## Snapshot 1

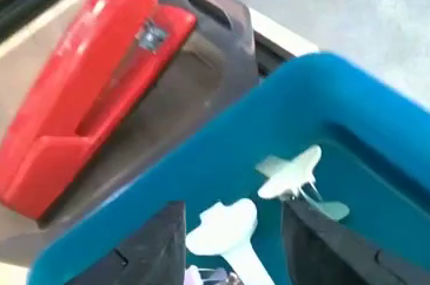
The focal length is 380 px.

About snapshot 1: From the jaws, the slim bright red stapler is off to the left as seen in the photo.
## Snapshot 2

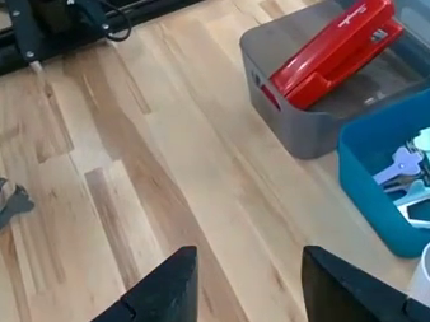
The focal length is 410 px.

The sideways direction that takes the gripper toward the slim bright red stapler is right.
